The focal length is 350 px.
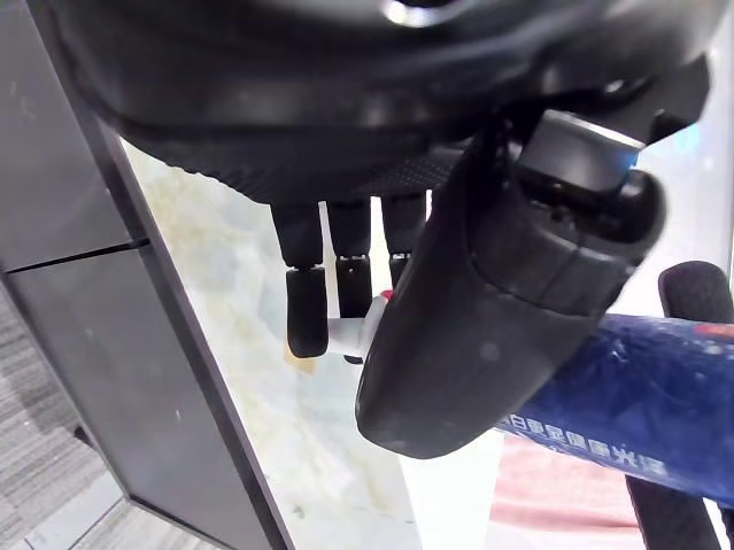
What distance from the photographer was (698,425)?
64 mm

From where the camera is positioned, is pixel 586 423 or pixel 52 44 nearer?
pixel 586 423

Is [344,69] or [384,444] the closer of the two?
[344,69]

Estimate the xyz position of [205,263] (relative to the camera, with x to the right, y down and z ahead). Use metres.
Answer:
(-0.107, -0.007, 0.236)

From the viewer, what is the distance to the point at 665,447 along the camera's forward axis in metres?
0.067

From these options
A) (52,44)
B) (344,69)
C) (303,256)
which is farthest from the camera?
(52,44)

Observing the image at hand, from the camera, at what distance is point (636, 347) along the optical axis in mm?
76

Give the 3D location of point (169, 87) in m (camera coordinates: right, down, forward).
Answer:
(-0.027, -0.025, 0.050)

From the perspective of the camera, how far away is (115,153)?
247mm

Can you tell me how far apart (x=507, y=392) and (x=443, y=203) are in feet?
0.124

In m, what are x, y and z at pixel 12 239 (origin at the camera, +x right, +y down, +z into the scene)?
(-0.395, -0.039, 0.403)

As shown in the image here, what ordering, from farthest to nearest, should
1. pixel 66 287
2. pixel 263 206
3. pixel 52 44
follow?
pixel 66 287, pixel 52 44, pixel 263 206

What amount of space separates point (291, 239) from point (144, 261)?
0.199 metres

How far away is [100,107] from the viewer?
0.058 metres

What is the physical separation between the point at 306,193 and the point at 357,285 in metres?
0.071

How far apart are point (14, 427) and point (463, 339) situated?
0.974 m

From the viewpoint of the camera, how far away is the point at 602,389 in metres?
0.077

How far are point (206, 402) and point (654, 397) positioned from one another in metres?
0.325

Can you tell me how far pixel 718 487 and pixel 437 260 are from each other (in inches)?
2.95

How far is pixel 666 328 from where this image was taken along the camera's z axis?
77 mm

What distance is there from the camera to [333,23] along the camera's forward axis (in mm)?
41

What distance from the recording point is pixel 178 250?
0.801 ft

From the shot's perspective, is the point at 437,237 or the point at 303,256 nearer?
the point at 437,237
